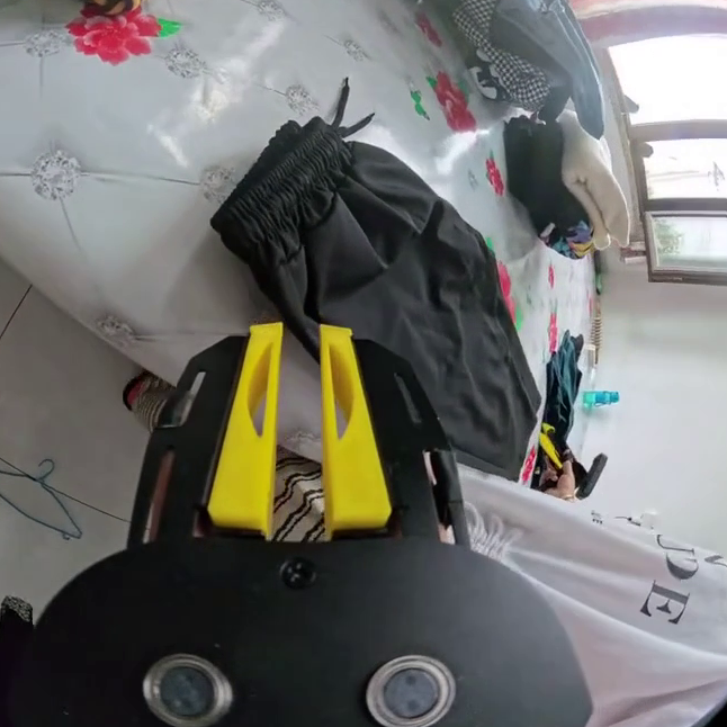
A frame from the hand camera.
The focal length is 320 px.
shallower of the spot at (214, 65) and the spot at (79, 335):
The spot at (214, 65)
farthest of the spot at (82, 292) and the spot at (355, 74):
The spot at (355, 74)
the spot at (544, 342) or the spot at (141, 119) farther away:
The spot at (544, 342)
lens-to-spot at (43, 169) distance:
10.6 centimetres
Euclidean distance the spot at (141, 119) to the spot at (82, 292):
13.6 centimetres
